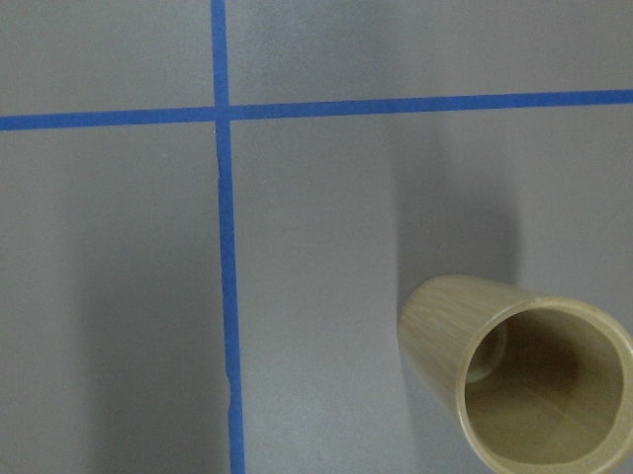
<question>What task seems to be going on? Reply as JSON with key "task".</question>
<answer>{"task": "unclear; possibly approaching or picking up a cup"}</answer>
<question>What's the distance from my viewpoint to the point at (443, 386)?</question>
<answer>About 21 cm.</answer>
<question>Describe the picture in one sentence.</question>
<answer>A tan, wood-look cup, open end toward the camera, is at the lower right of a grey surface marked with crossing blue lines.</answer>
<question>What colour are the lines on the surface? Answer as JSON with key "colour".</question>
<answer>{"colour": "blue"}</answer>
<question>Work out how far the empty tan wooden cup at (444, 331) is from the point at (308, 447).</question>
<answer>About 16 cm.</answer>
